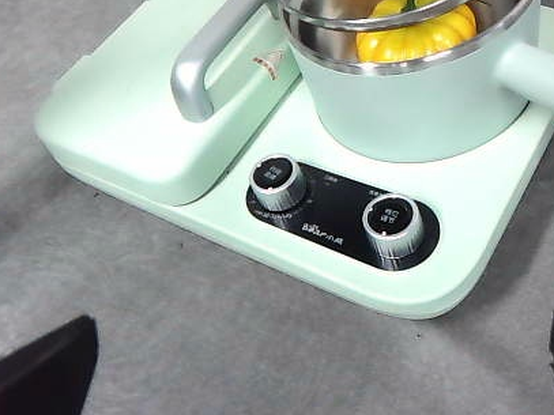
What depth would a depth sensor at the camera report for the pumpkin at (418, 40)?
34.0cm
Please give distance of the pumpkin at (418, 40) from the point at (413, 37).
0.4cm
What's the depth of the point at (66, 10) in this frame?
74.3cm
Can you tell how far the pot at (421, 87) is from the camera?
33.0cm
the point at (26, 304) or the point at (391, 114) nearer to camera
The point at (391, 114)
